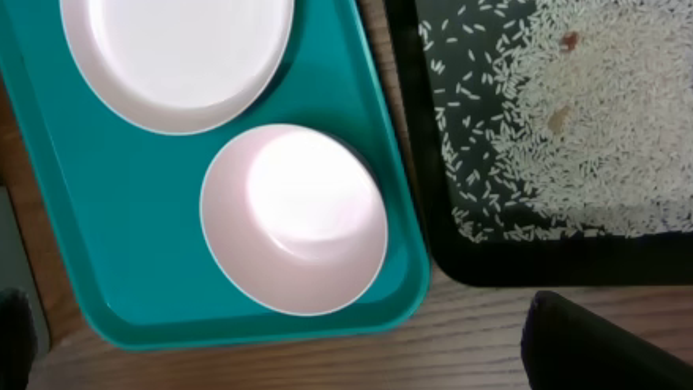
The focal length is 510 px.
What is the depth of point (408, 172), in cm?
31.7
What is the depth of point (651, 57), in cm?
25.8
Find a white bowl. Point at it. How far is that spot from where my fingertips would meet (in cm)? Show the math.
Where the fingertips would meet: pixel (275, 318), depth ≈ 9.5 cm
White bowl: pixel (292, 212), depth ≈ 35.6 cm
Forward = object depth - fingertip depth = 35.6 - 9.5 = 26.1 cm
Right of the fingertips ≈ 1.1 cm
Down from the fingertips ≈ 2.2 cm
Straight-line distance = √(forward² + right² + down²) = √(26.1² + 1.1² + 2.2²) = 26.2 cm
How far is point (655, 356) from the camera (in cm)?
6.7
